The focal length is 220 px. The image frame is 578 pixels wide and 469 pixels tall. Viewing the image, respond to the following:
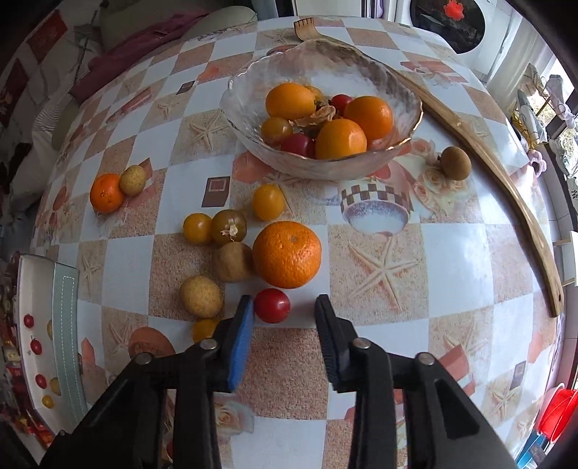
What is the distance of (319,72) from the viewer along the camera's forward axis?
0.147m

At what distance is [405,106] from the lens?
0.365 ft

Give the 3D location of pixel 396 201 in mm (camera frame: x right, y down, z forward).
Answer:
(77, -31, 137)

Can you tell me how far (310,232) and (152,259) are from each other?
4.81 inches

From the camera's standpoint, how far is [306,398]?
0.376 feet

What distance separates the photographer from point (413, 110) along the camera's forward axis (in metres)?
0.103

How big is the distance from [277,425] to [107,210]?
223mm

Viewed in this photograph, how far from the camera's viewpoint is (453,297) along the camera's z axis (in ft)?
0.379

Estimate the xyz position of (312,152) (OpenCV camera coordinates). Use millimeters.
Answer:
(18, -59, 131)

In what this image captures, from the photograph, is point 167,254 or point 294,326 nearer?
point 294,326

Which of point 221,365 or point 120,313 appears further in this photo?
point 120,313

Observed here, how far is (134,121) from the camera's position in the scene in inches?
8.03

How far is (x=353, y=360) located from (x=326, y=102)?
16.7cm

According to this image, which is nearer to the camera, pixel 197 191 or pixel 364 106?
pixel 364 106

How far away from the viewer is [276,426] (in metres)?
0.111

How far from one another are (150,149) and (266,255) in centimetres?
18.1

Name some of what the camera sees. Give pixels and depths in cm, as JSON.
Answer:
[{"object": "big orange", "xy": [287, 254], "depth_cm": 10.8}, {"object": "red cherry tomato", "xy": [272, 305], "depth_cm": 11.6}]

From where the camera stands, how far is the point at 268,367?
0.404ft
